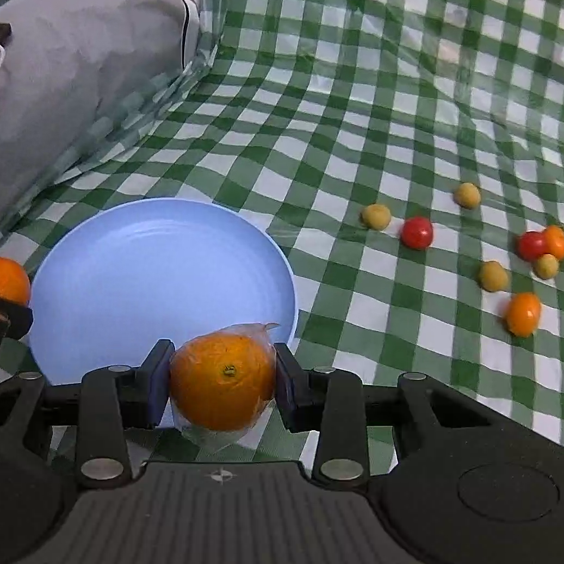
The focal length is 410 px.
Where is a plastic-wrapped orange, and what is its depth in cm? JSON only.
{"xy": [221, 383], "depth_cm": 10.7}
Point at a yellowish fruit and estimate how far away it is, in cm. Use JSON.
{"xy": [493, 277], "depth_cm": 30.6}
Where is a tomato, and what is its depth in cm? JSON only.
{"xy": [417, 233], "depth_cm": 34.3}
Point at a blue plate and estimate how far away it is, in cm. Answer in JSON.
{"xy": [143, 272], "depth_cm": 32.1}
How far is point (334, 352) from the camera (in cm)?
28.2
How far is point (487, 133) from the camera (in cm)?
45.3
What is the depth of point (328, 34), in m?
0.517
